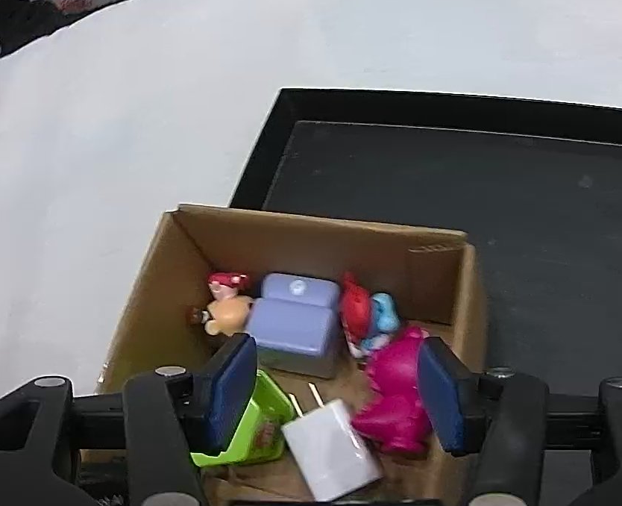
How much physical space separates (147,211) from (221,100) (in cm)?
11.3

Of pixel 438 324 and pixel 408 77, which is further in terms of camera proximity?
pixel 408 77

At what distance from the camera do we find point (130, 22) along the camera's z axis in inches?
21.27

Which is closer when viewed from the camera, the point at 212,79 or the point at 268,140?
the point at 268,140

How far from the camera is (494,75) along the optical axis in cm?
38.4

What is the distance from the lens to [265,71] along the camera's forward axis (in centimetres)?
45.1

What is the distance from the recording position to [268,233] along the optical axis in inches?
10.74

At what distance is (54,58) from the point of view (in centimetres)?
55.7

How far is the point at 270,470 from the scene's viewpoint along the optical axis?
0.966 ft

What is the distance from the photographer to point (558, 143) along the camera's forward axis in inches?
13.59

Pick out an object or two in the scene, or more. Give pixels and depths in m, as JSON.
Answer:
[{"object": "white mattress", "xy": [171, 95], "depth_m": 0.472}, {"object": "cardboard box", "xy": [440, 259], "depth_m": 0.245}, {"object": "purple case", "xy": [294, 319], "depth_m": 0.288}, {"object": "white charger", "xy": [332, 449], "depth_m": 0.273}, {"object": "small red-haired figurine", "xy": [227, 304], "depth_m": 0.302}]

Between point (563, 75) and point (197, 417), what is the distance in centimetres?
37.5

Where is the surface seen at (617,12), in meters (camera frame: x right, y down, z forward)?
(0.248, -0.193, 0.371)

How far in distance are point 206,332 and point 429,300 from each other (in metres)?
0.125

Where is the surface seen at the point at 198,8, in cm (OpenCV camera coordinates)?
(-11.6, -24.5, 51.5)

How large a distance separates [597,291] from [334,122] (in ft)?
0.737

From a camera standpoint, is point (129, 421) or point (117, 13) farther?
point (117, 13)

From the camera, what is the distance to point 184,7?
0.523m
